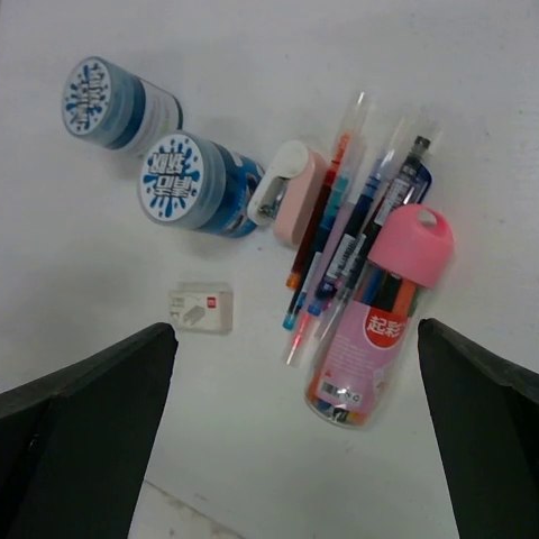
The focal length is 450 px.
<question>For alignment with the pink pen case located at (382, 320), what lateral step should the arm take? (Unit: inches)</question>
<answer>1.7 inches right.</answer>
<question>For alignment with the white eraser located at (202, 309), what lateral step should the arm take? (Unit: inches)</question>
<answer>3.0 inches left.</answer>
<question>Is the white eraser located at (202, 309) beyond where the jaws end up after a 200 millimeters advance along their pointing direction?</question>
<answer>No.</answer>
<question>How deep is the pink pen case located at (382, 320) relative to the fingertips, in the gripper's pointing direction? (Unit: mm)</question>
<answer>55 millimeters.</answer>
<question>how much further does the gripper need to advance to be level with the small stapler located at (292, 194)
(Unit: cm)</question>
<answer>14.7 centimeters.</answer>
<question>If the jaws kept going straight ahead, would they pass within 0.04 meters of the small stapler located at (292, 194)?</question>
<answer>No.</answer>
